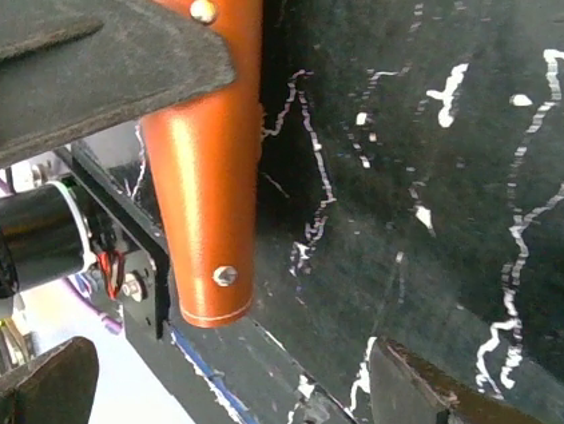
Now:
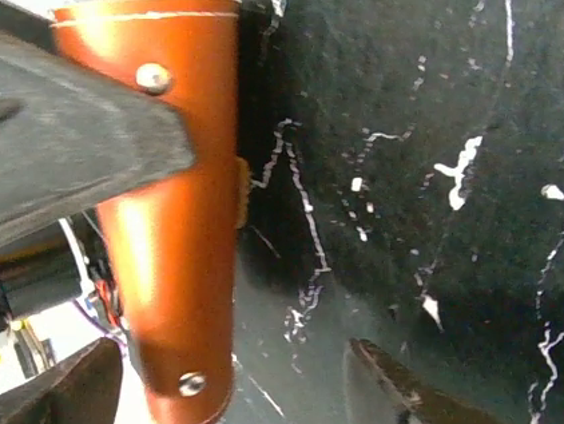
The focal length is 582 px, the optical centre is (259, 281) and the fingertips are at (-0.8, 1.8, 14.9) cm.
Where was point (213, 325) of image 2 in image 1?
[241, 232]
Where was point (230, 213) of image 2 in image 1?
[256, 137]
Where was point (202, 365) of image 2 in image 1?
[233, 262]
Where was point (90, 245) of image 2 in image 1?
[93, 218]
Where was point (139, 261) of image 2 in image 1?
[183, 170]
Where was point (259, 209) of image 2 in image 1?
[271, 156]
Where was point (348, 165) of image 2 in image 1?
[354, 103]
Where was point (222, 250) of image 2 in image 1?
[250, 166]
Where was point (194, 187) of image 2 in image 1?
[232, 104]
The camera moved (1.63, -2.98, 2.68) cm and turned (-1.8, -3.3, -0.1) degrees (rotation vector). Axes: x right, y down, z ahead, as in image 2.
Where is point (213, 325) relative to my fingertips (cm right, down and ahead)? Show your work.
Same point in image 1: (241, 232)
Lens distortion: small
With the camera's turn undone = (241, 232) rotated by (1.8, 3.3, 0.1) degrees = (275, 214)
Disparity in y = 214 - 325 = -111 px
Pixels from centre = 214 - 281 = -67 px
Depth = (focal length * move down - pixels from centre * move ahead) / disparity = (582 * (-2.98) - (-67) * 2.68) / (-111) = (-1734.36 - (-179.56)) / (-111) = -1554.8 / (-111) = 14.0 cm
Right of the camera = (x - centre x) * depth / focal length = (213 - 259) * 14.0 / 582 = -1.1 cm
Down from the camera = (y - centre y) * depth / focal length = (325 - 281) * 14.0 / 582 = 1.1 cm
Offset = (right, down, depth) - fingertips = (-1.1, 1.1, 14.0) - (-0.8, 1.8, 14.9) = (-0.3, -0.7, -0.9) cm
Between the fingers? maybe
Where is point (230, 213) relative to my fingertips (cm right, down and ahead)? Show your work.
Same point in image 1: (256, 137)
Lens distortion: small
With the camera's turn undone = (256, 137) rotated by (1.8, 3.3, 0.1) degrees = (290, 117)
Disparity in y = 117 - 213 = -96 px
Pixels from centre = 117 - 281 = -164 px
Depth = (focal length * move down - pixels from centre * move ahead) / disparity = (582 * (-2.98) - (-164) * 2.68) / (-96) = (-1734.36 - (-439.52)) / (-96) = -1294.84 / (-96) = 13.5 cm
Right of the camera = (x - centre x) * depth / focal length = (230 - 259) * 13.5 / 582 = -0.7 cm
Down from the camera = (y - centre y) * depth / focal length = (213 - 281) * 13.5 / 582 = -1.6 cm
Offset = (right, down, depth) - fingertips = (-0.7, -1.6, 13.5) - (-0.8, 1.8, 14.9) = (0.1, -3.4, -1.4) cm
Between the fingers? no
